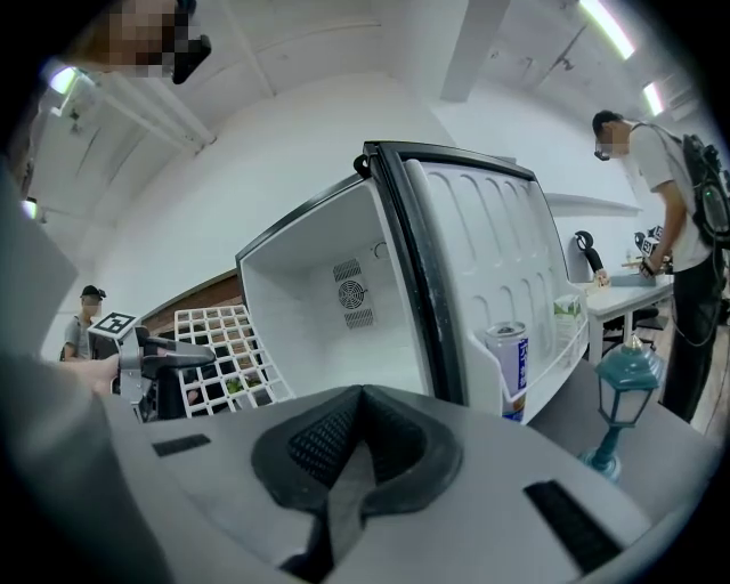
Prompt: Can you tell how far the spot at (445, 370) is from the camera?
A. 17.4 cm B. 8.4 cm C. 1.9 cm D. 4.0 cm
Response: A

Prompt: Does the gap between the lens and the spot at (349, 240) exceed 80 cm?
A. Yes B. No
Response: B

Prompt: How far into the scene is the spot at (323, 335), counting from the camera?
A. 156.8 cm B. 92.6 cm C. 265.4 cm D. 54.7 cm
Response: D

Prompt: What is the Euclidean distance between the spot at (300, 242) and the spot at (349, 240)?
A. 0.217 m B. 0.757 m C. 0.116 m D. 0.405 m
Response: C

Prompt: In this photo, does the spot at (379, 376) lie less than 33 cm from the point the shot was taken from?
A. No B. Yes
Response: A

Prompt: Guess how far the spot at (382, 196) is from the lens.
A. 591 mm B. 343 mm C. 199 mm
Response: C

